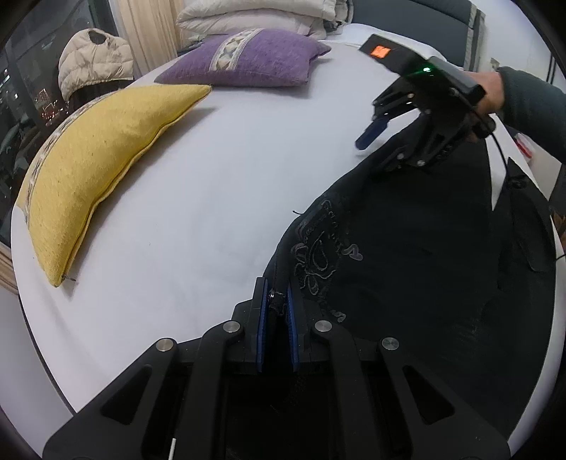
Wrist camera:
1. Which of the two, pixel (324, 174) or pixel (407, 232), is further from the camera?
pixel (324, 174)
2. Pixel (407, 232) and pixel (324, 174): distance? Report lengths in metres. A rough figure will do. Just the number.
0.13
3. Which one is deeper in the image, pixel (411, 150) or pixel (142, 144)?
pixel (142, 144)
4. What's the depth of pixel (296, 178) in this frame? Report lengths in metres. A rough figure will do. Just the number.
0.27
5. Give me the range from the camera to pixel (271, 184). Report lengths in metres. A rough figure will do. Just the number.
0.27
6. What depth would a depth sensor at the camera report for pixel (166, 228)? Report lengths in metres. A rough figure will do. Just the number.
0.24
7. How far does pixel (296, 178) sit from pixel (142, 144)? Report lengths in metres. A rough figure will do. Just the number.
0.25
